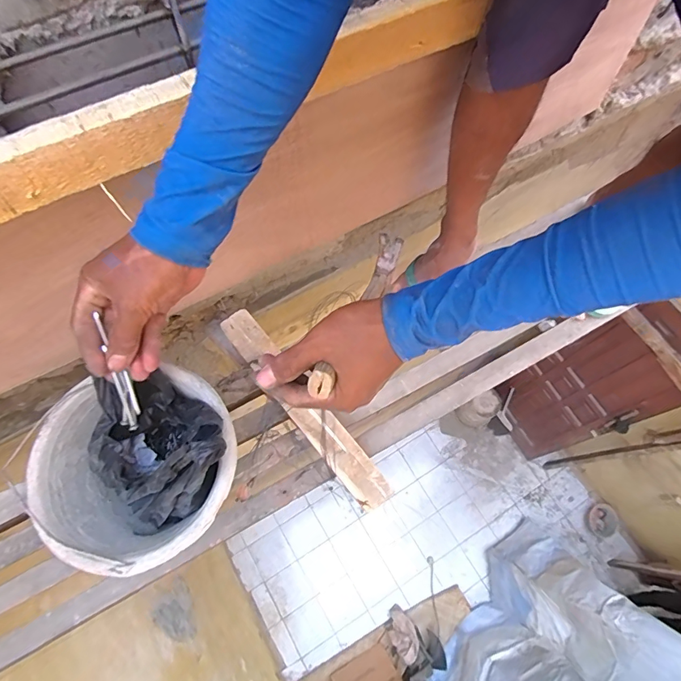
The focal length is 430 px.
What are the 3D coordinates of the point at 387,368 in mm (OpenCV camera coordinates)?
(37, 22, 341)

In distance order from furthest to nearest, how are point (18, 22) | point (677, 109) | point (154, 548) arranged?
point (677, 109)
point (154, 548)
point (18, 22)

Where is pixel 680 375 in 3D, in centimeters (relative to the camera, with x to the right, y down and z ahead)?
(163.8, 17.1, 207.6)

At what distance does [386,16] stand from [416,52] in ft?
0.194

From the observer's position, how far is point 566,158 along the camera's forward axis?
4.025 feet

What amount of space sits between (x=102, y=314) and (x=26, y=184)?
0.139 m

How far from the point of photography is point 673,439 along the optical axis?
2.295 meters

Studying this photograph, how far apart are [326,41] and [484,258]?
0.675 feet

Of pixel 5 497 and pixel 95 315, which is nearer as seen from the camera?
pixel 95 315

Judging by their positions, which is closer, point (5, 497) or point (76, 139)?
point (76, 139)

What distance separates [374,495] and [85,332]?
476mm

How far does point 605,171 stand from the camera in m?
1.553

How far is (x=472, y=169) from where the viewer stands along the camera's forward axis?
63.9 centimetres

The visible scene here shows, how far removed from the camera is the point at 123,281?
1.145 feet

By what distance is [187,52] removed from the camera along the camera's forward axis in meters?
0.424

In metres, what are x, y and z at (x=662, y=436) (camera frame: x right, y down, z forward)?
(1.742, 0.520, 2.329)

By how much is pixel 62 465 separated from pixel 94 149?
0.415m

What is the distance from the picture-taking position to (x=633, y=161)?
5.148 ft

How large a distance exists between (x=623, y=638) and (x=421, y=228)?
2386 millimetres

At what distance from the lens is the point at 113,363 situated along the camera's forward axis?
14.80 inches

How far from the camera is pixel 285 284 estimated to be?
93.5cm

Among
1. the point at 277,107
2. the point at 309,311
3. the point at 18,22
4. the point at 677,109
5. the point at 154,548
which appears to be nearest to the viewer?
the point at 277,107

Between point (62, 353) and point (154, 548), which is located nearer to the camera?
point (154, 548)
